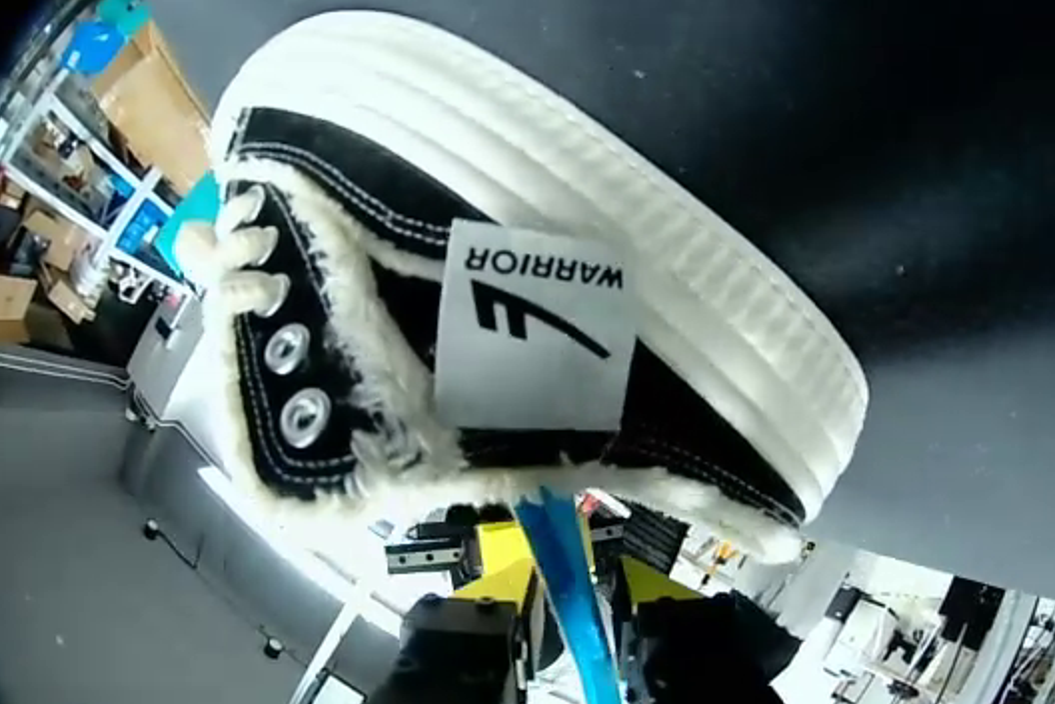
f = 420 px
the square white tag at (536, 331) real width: 1.5 inches.
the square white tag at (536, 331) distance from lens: 3.1 inches.
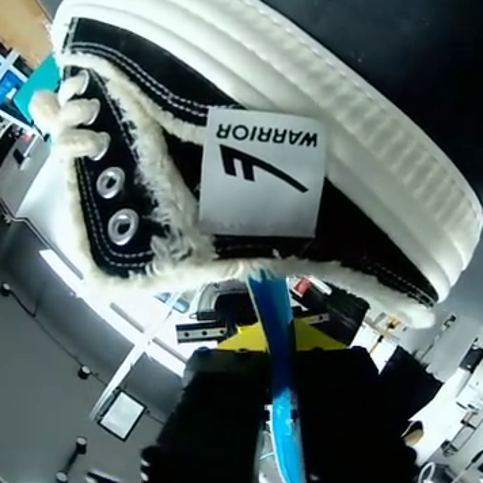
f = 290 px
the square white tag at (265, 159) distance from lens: 3.2 inches.
